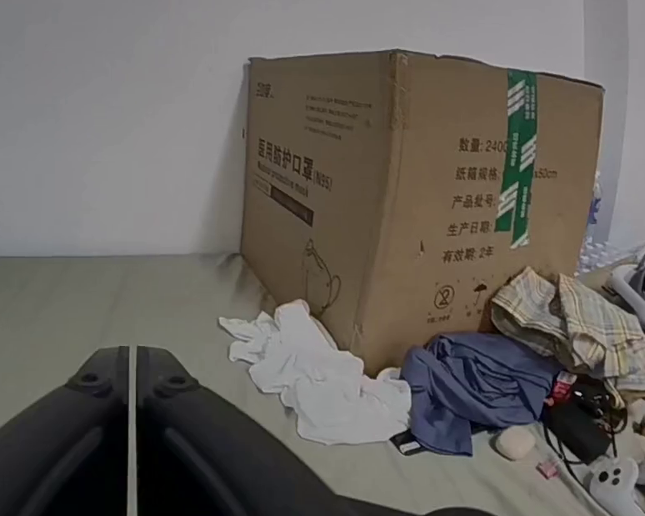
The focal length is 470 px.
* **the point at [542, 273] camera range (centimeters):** 88.2
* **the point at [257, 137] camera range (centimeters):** 110.0
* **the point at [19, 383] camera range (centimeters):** 57.4
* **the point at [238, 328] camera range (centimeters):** 85.0
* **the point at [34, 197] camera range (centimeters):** 97.3
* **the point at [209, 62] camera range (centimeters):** 105.5
